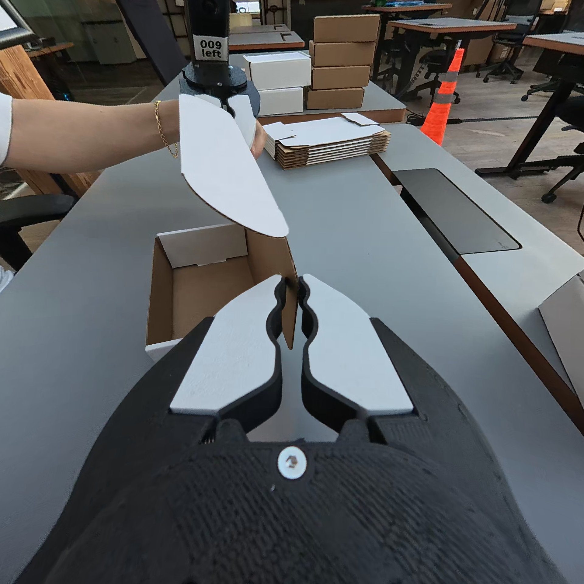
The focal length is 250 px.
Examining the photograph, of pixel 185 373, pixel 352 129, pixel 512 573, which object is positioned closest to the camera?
pixel 512 573

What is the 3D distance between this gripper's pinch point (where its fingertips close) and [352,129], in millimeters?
554

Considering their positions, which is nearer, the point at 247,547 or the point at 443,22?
the point at 247,547

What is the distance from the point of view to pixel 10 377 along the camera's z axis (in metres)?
0.24

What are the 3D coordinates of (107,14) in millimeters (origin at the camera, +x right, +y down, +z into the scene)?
(-3431, -5171, 4565)

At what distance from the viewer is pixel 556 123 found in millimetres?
2660

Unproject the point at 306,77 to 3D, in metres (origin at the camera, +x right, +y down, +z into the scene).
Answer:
(0.038, -0.547, 0.624)

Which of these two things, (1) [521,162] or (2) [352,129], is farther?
(1) [521,162]

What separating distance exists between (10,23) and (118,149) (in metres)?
0.52

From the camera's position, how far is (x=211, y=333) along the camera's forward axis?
0.09m

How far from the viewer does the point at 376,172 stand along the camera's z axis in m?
0.50

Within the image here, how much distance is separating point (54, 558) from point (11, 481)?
0.805ft

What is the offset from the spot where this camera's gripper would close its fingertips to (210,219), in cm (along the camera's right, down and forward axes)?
(-13.5, -11.3, 26.0)

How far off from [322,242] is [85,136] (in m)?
0.39

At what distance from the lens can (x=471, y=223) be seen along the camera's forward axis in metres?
0.38

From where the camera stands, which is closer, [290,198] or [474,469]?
[474,469]

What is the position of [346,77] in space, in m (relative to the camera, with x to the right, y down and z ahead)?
(0.144, -0.561, 0.641)

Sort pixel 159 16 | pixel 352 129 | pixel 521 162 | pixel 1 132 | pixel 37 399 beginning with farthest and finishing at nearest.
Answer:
pixel 521 162 > pixel 159 16 > pixel 352 129 > pixel 1 132 > pixel 37 399

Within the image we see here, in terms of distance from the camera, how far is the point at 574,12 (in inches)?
105.20

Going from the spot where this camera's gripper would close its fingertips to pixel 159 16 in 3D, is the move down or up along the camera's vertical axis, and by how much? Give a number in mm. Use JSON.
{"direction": "up", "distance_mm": 1232}

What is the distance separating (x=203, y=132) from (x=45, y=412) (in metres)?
0.27

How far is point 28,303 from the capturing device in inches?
11.65

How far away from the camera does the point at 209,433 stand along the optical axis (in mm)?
60

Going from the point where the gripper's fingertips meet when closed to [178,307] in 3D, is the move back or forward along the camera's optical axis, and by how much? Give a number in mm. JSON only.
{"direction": "forward", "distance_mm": 140}

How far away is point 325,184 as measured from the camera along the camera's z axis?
1.546 ft

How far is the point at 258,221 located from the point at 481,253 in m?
0.36

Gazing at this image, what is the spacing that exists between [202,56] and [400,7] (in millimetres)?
4050
